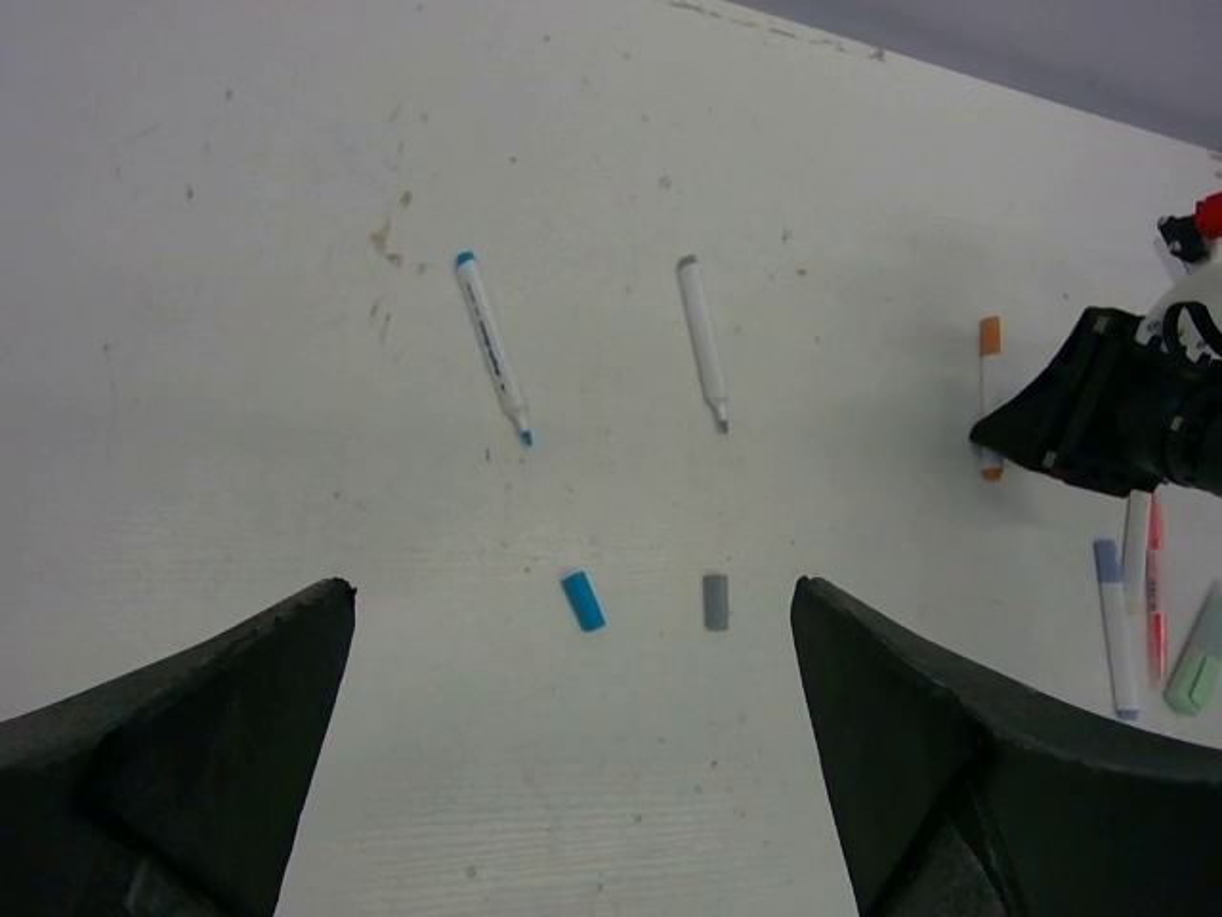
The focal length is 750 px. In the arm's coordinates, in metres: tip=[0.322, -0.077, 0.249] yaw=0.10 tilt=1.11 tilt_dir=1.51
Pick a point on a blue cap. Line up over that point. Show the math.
Blue cap: pixel (575, 583)
Going straight down, the gripper lands at: (447, 625)
Error right in the image ~ 0.063 m
Error up in the image ~ 0.022 m
Image right, in the arm's axes = (cos(yaw), sin(yaw)) = (cos(0.10), sin(0.10)) = (0.995, 0.100)
Image up, in the arm's axes = (-sin(yaw), cos(yaw)) = (-0.100, 0.995)
Move = error right * image right + error up * image up = 0.063 * (0.995, 0.100) + 0.022 * (-0.100, 0.995) = (0.060, 0.028) m
Target = tip + move = (0.322, -0.077) + (0.060, 0.028) = (0.382, -0.049) m
Length of the move = sqrt(0.060**2 + 0.028**2) = 0.066 m
Lined up before the move (within 0.02 m)? 0.066 >= 0.02, so no
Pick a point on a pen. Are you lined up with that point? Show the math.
Pen: pixel (478, 297)
Going straight down, the gripper lands at: (447, 625)
Error right in the image ~ 0.005 m
Error up in the image ~ 0.173 m
Image right, in the arm's axes = (cos(yaw), sin(yaw)) = (cos(0.10), sin(0.10)) = (0.995, 0.100)
Image up, in the arm's axes = (-sin(yaw), cos(yaw)) = (-0.100, 0.995)
Move = error right * image right + error up * image up = 0.005 * (0.995, 0.100) + 0.173 * (-0.100, 0.995) = (-0.012, 0.173) m
Target = tip + move = (0.322, -0.077) + (-0.012, 0.173) = (0.310, 0.096) m
Length of the move = sqrt((-0.012)**2 + 0.173**2) = 0.173 m
Lined up (within 0.02 m)? 0.173 >= 0.02, so no
